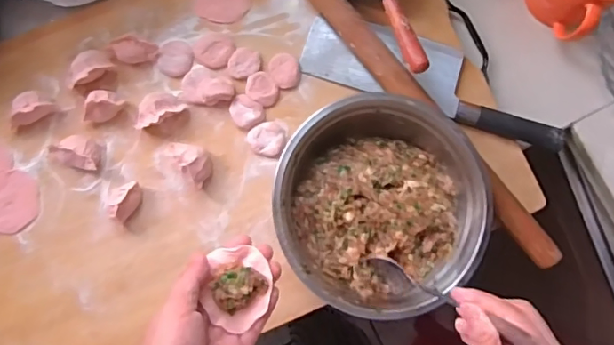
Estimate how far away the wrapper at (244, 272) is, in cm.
41.3
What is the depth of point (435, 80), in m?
0.561
